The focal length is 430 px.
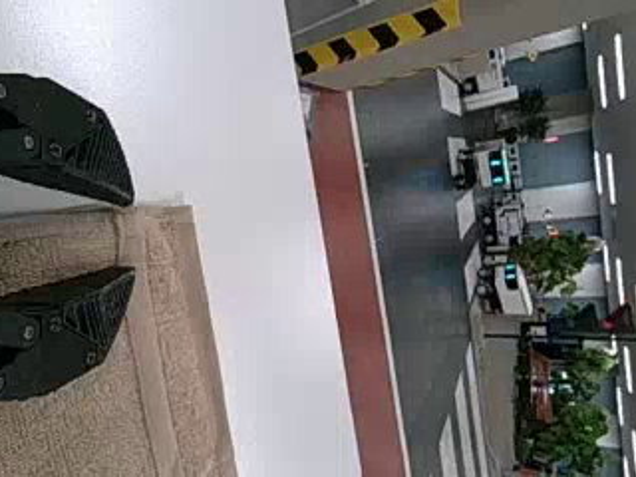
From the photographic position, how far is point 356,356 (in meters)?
2.682

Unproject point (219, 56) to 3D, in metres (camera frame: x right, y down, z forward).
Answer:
(-0.066, -0.121, 0.281)

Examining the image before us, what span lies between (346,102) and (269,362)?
2734mm

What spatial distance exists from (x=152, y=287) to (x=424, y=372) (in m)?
3.943

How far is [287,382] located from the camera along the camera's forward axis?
1.053 ft

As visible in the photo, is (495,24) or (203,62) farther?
(495,24)

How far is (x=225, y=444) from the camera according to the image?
242 mm

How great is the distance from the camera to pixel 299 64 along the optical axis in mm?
2018

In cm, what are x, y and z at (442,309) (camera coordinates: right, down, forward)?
(129.8, 74.6, 468.0)

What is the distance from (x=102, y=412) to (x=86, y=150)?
114mm

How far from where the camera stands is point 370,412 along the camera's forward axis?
2779 mm

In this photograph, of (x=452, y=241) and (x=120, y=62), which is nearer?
(x=120, y=62)

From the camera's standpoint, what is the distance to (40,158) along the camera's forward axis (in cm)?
12.8

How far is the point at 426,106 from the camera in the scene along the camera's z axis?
5.042 m

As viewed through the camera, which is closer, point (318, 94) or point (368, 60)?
point (368, 60)

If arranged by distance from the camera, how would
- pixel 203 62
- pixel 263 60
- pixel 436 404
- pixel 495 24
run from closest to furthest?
1. pixel 203 62
2. pixel 263 60
3. pixel 495 24
4. pixel 436 404

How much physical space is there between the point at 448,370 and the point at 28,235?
16.245 feet

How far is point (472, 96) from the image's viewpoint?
26.448 feet

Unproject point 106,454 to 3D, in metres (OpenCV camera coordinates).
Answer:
(-0.093, 0.095, 0.180)

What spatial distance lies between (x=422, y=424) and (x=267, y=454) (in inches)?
146.95

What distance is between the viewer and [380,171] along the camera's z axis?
3.352 meters

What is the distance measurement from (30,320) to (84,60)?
12.7cm

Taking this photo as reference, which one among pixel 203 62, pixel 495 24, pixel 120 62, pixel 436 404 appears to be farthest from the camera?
pixel 436 404
